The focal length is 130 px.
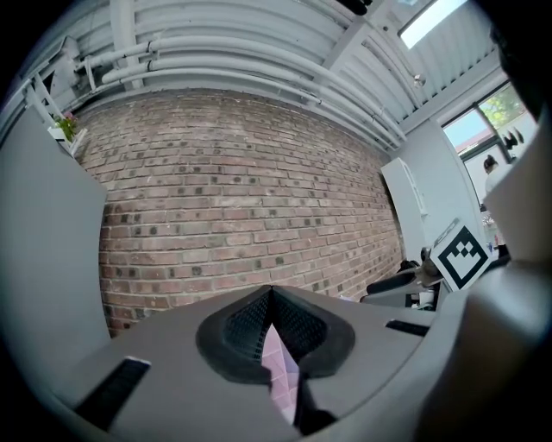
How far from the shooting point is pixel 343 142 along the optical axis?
3.870ft

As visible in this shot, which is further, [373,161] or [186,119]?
[373,161]

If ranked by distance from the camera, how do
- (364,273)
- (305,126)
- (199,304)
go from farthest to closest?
(305,126), (364,273), (199,304)

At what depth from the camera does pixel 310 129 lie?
1.016 metres

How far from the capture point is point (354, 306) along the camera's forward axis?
63 mm

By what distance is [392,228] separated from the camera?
112.0 cm

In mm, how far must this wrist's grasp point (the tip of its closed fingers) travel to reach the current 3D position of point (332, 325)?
64

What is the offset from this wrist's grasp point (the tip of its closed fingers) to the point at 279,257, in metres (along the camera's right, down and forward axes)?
(0.016, 0.124, 0.492)

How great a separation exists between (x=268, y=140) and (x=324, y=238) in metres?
0.721

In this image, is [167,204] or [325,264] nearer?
[167,204]

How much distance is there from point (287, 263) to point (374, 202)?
3.598 feet

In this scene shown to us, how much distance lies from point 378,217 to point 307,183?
32.68 inches

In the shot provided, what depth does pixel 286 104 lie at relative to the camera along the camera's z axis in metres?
1.024

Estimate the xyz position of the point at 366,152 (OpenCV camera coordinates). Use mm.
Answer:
(1208, -894, 1385)

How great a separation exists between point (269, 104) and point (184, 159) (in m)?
0.914

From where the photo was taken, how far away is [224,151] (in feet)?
2.115

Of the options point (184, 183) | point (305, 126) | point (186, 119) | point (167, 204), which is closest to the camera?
point (167, 204)

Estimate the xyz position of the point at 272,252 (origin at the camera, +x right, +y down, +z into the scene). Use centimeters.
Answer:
(-0.9, 15.0, 59.6)

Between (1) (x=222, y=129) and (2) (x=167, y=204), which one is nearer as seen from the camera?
(2) (x=167, y=204)

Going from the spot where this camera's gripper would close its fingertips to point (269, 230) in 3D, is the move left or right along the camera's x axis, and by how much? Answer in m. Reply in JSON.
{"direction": "left", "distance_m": 0.034}

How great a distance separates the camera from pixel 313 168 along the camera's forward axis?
0.857 meters

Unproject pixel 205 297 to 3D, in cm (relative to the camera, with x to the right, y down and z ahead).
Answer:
(-27.8, 31.0, 44.3)

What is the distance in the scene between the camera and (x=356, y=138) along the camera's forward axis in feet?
4.578

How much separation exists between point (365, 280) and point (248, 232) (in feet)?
2.875

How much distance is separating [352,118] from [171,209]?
77.87 inches

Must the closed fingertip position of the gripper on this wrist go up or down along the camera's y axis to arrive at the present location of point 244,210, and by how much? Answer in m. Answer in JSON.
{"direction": "up", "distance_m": 0.101}

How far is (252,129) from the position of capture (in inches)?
29.98
